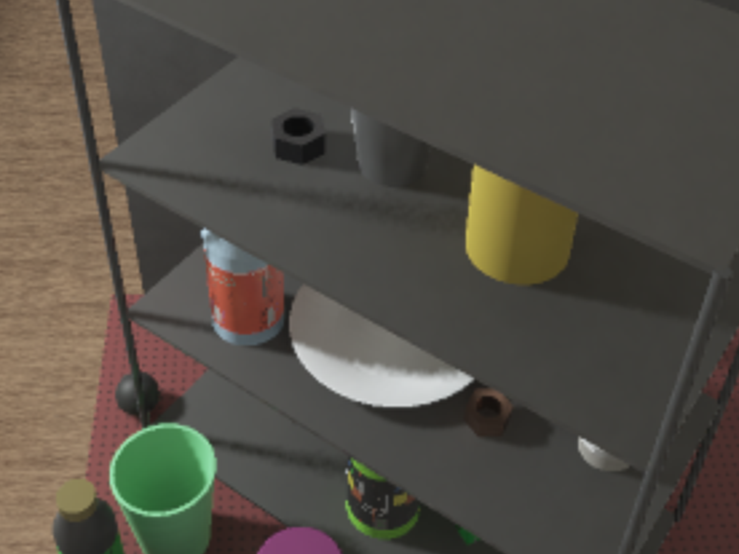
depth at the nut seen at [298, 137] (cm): 81.3
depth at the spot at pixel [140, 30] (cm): 118.6
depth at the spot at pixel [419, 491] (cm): 83.9
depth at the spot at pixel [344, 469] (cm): 105.0
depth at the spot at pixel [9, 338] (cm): 213.6
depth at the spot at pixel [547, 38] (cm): 64.9
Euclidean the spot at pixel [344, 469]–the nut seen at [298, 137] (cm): 36.9
